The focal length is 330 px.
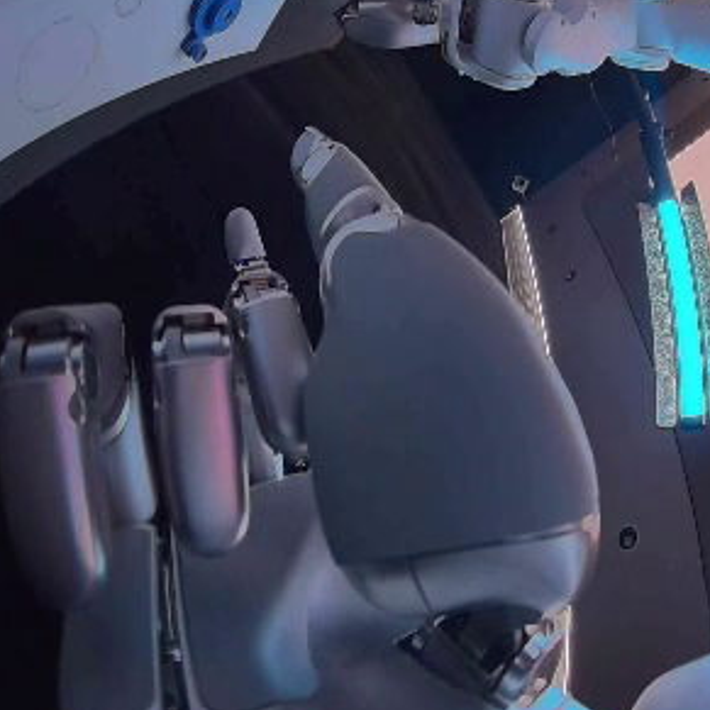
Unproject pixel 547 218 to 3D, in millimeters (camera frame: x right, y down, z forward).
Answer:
(1558, -811, 2270)

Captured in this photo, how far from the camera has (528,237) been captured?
2.351 m

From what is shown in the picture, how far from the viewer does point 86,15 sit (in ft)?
0.367

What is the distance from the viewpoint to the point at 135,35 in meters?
0.163

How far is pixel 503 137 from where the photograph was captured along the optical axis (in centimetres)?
240.7

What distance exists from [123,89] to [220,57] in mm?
149

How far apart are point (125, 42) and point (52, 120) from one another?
75mm

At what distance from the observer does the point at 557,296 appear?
5.966 feet

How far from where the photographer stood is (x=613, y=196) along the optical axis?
1786 mm

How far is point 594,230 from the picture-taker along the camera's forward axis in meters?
1.808

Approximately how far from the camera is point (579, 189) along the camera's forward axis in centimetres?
213.0

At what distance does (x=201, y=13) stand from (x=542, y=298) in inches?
85.78

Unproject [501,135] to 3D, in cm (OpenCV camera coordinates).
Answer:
(130.0, -146.5, 240.2)

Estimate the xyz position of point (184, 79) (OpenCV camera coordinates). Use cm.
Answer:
(-19.5, -24.4, 28.3)

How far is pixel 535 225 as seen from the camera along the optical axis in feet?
7.739
